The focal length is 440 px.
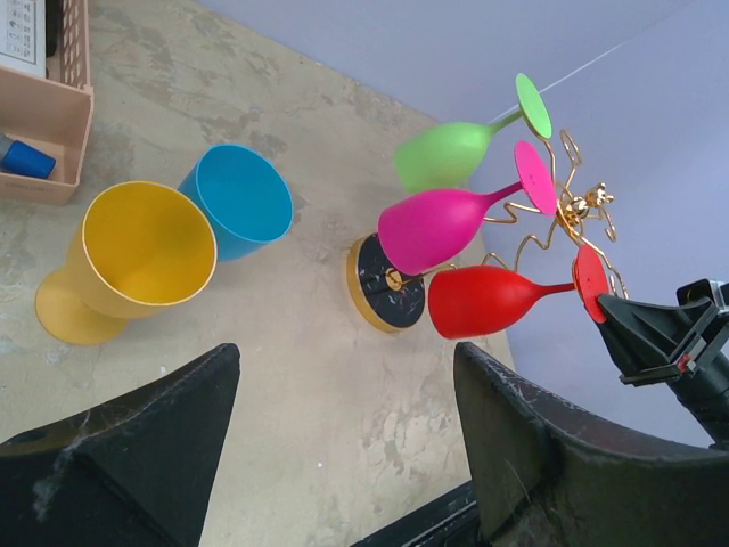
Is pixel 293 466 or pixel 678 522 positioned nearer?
pixel 678 522

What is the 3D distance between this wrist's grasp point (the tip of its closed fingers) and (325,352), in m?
0.428

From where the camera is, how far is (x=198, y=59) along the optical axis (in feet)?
1.829

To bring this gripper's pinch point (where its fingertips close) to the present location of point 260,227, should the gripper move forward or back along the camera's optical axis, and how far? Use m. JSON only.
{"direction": "forward", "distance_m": 0.237}

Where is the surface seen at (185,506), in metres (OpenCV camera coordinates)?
(-0.044, 0.054, 0.103)

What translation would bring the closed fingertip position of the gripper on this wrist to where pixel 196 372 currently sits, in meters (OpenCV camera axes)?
(-0.036, -0.001, -0.036)

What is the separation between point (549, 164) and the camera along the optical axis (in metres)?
0.910

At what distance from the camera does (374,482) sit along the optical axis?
1.851ft

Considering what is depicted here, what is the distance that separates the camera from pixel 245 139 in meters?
0.575

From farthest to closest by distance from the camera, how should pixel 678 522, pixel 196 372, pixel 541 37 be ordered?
1. pixel 541 37
2. pixel 196 372
3. pixel 678 522

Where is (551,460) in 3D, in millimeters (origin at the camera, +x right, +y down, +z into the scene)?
(30, 30, 72)

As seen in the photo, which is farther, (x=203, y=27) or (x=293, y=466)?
(x=203, y=27)

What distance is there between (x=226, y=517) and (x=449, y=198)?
38.1 cm

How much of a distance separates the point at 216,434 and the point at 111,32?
0.534 metres

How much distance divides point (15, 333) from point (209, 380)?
33.3cm

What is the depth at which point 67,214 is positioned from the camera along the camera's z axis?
1.312ft

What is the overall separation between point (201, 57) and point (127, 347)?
380 millimetres

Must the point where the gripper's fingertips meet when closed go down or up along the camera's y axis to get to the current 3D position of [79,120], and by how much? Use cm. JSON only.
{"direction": "up", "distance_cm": 15.8}

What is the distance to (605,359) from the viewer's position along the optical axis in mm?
823

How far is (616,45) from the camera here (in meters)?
0.838

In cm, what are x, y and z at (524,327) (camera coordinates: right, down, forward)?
(32.5, 10.6, 93.1)

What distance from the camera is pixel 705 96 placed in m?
0.735

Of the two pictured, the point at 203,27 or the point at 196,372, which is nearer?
the point at 196,372

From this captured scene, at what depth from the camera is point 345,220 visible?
0.667 metres

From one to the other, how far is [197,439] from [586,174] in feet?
3.016

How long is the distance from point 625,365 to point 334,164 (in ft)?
1.567

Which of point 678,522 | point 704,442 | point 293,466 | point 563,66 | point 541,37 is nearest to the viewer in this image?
point 678,522
